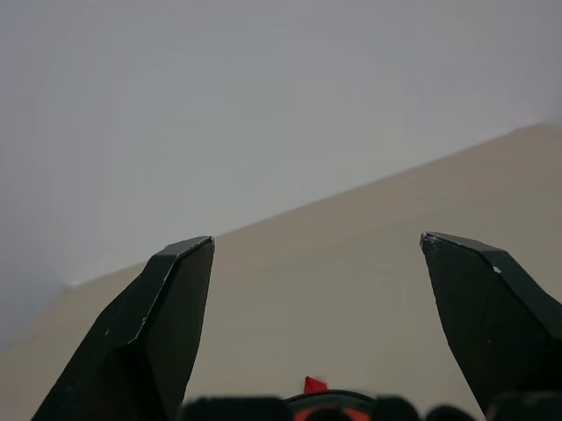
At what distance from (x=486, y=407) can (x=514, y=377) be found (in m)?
0.01

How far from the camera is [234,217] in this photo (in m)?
0.66

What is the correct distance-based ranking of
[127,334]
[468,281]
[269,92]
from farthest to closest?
[269,92] → [468,281] → [127,334]

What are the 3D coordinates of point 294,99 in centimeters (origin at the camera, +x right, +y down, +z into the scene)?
(3.0, -18.3, 56.9)

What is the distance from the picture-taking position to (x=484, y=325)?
0.07 metres

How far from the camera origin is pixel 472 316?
7.8 cm

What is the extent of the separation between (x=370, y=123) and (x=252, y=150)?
0.678ft

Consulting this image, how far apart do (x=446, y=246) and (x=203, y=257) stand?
0.07 m

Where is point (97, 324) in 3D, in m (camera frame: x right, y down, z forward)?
(-0.032, 0.021, 0.062)

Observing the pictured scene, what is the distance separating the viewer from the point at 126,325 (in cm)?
6.0

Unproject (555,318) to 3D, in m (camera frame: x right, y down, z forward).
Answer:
(0.049, 0.019, 0.060)

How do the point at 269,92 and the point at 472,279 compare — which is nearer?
the point at 472,279

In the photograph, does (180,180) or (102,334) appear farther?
(180,180)

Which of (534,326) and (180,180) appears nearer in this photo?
(534,326)

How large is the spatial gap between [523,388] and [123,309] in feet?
0.25

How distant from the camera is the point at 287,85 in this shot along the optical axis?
55.9 cm

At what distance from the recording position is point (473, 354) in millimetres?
77

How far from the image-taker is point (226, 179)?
62.8 centimetres

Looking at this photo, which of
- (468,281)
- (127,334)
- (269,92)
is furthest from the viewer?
(269,92)

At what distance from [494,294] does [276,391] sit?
0.931 ft

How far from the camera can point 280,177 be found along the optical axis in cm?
62.6

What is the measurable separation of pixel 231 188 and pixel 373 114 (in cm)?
28.0

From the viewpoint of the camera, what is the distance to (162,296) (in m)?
0.07
